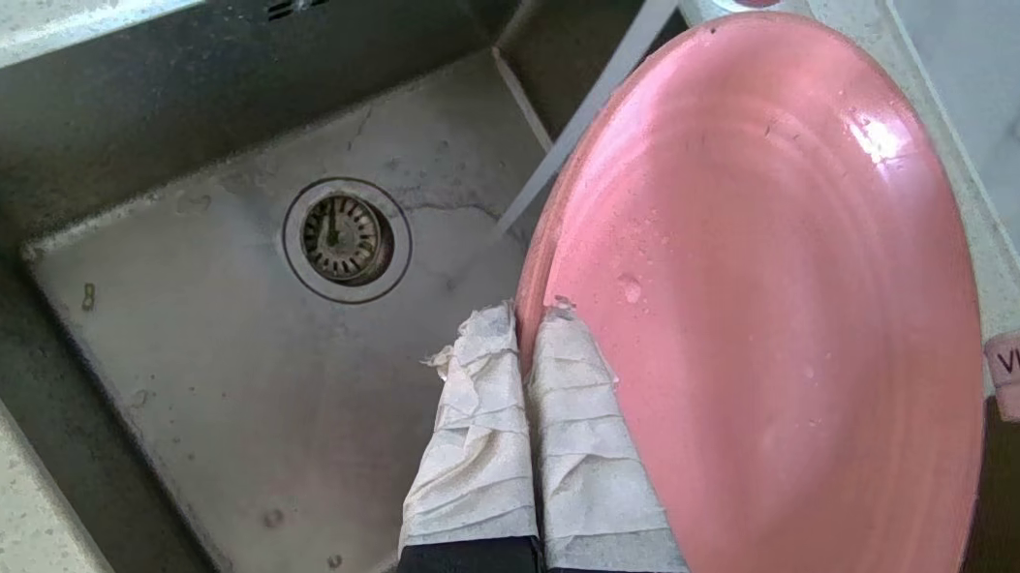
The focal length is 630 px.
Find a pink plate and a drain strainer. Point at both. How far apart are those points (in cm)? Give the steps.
Pink plate: pixel (748, 245), depth ≈ 19.5 cm
Drain strainer: pixel (348, 230), depth ≈ 58.7 cm
Offset across the image ≈ 20.8 cm
Depth offset = 58.7 − 19.5 = 39.2 cm
Distance = √(offset across the image² + depth offset²) = √(20.8² + 39.2²) = 44.4 cm
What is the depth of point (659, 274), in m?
0.18
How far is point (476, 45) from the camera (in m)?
0.62
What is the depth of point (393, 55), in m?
0.56
